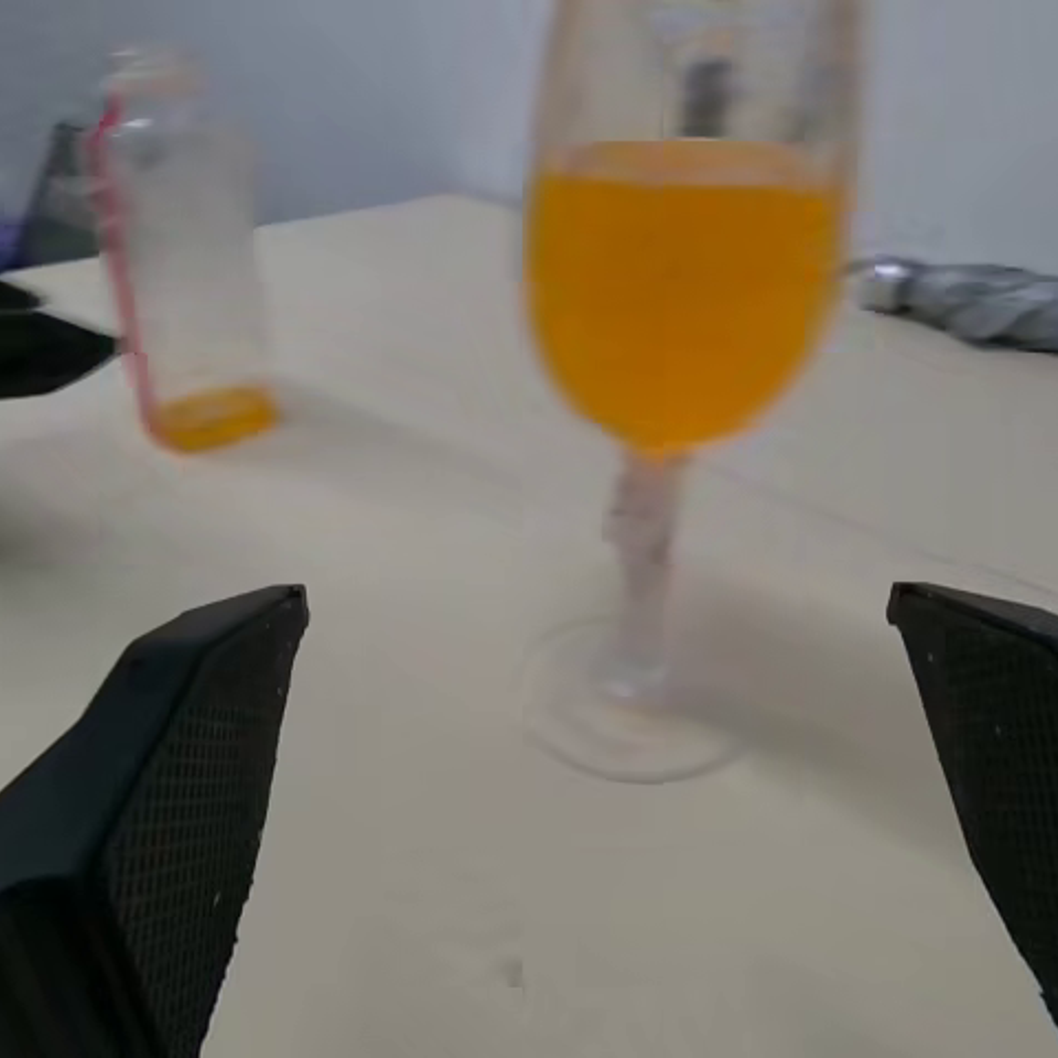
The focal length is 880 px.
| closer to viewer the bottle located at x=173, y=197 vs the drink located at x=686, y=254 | the drink |
